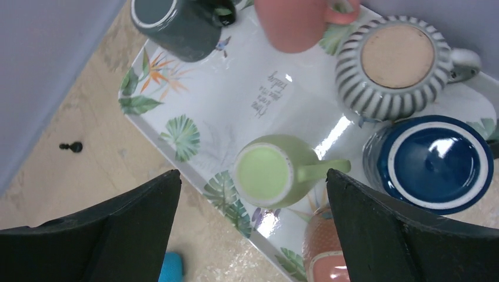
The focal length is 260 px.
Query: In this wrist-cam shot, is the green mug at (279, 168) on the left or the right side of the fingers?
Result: right
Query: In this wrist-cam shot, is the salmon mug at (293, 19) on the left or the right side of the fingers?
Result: right
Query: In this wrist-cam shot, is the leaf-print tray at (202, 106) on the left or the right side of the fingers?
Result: left
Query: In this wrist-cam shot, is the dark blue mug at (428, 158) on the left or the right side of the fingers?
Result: right
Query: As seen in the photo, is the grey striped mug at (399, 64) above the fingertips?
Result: yes
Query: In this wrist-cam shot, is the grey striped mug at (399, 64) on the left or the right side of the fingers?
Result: right
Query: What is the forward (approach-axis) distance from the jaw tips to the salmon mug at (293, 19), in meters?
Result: approx. 0.192 m
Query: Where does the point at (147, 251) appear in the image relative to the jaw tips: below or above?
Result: below
